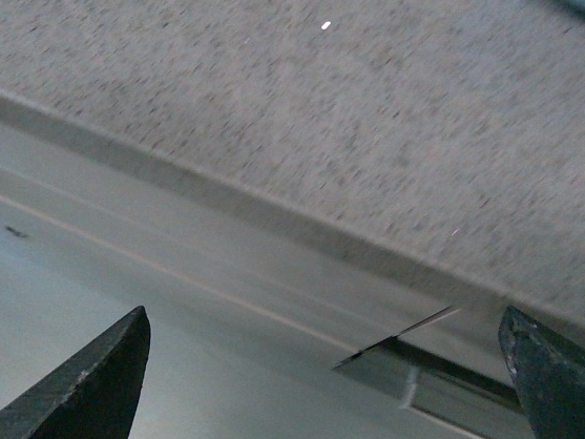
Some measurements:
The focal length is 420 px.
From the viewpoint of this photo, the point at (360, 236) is 19 cm away.
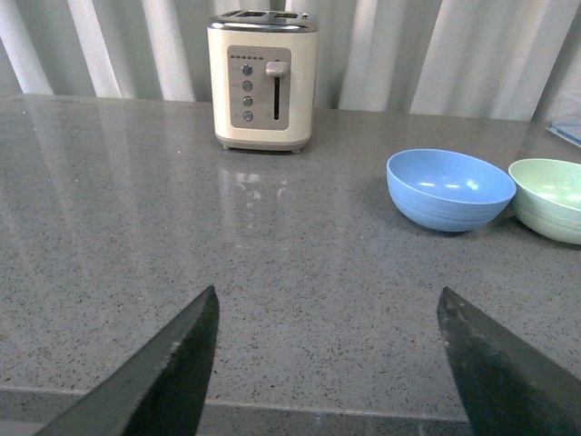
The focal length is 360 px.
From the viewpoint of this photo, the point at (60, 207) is 42 cm away.
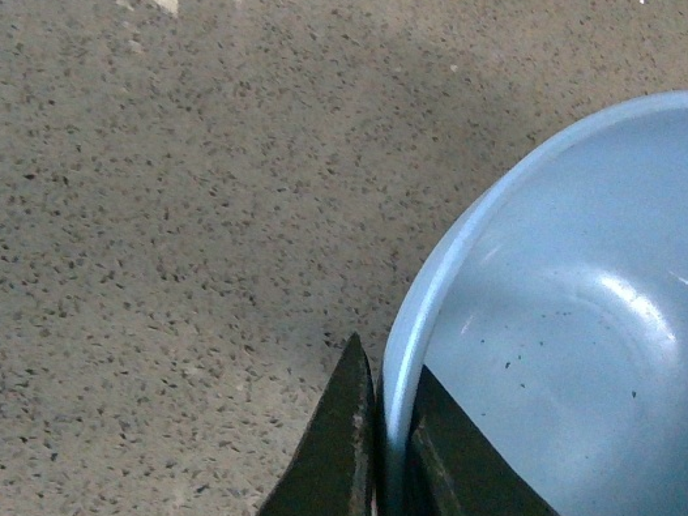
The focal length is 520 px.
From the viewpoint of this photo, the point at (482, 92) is 23 cm away.
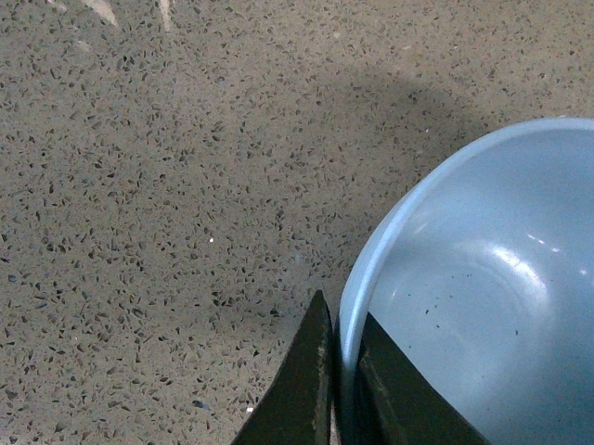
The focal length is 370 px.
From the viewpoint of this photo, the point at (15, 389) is 12 cm away.
